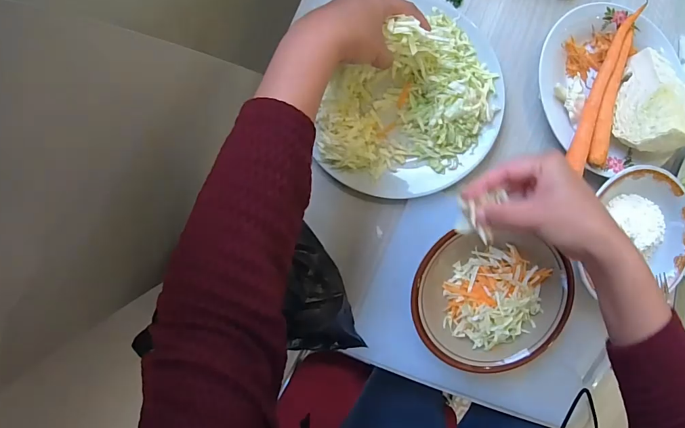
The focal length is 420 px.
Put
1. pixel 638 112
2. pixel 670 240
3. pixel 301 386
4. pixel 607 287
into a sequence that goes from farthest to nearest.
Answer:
pixel 301 386
pixel 670 240
pixel 638 112
pixel 607 287

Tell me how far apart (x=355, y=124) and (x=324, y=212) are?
112mm

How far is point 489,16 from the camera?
1.367ft

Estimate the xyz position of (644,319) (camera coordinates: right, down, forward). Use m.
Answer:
(0.238, 0.080, 0.259)

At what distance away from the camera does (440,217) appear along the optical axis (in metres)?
0.468

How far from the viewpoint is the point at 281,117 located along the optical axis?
10.68 inches

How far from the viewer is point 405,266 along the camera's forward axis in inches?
19.10

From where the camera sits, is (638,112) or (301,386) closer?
(638,112)

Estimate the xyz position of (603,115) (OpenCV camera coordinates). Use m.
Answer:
(0.284, -0.112, 0.383)

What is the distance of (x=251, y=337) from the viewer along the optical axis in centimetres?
24.7

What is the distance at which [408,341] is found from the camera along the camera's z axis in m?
0.502

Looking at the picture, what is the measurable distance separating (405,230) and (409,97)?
0.152 meters

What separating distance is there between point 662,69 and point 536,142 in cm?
18.2

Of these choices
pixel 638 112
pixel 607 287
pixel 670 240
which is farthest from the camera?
pixel 670 240

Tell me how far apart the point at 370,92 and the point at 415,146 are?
3.08 inches

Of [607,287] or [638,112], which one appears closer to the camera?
[607,287]

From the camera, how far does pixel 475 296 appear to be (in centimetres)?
43.2

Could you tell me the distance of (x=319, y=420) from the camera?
2.701 feet

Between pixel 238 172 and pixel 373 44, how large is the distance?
0.155 metres

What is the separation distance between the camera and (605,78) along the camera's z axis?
37.9 cm

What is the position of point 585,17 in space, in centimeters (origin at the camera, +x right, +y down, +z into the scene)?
(27.0, -22.7, 37.4)

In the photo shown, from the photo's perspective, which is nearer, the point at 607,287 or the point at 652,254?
the point at 607,287

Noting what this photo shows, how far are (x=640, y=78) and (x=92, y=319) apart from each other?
62.6cm
